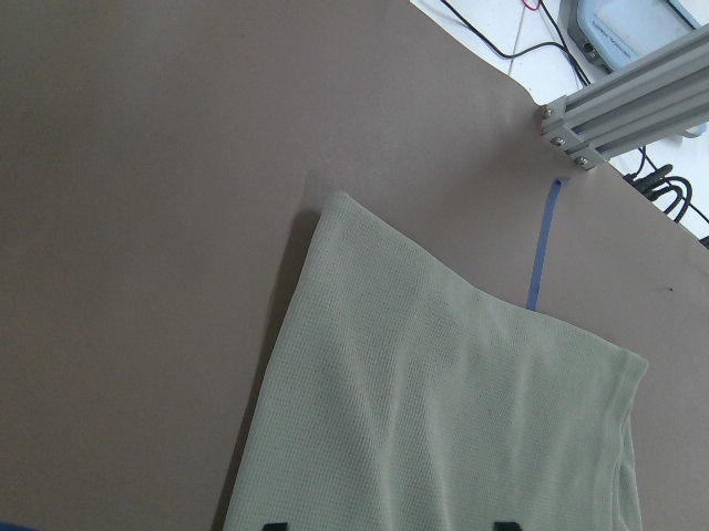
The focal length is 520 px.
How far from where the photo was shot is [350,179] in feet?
1.102

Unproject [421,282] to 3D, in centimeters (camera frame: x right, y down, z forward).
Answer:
(4.5, 1.0, 35.0)

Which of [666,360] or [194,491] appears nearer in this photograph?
[194,491]

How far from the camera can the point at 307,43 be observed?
0.336 m

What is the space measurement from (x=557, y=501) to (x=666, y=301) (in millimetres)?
246

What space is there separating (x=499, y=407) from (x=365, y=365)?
116 millimetres

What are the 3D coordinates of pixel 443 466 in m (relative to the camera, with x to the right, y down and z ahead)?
(0.057, 0.128, 0.332)

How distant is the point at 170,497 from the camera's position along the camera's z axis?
0.811 ft

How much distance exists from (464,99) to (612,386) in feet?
0.888

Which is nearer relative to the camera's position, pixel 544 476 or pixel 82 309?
pixel 82 309

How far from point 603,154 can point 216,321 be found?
35.6 cm

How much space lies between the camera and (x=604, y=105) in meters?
0.395

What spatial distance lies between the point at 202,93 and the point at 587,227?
34.5 centimetres

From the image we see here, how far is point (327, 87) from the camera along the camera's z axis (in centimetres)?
33.9

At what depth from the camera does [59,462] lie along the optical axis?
22.6 centimetres

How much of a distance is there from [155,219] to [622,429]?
0.402 m

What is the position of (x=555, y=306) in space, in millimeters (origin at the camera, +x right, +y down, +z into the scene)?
(163, 31, 419)

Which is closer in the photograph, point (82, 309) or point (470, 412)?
point (82, 309)

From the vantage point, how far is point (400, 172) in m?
0.359

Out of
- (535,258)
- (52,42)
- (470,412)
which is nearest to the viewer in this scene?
(52,42)

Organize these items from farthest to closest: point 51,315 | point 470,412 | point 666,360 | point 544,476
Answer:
point 666,360 > point 544,476 > point 470,412 > point 51,315

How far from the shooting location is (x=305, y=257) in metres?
0.309

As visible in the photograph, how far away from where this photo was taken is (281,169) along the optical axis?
1.019ft
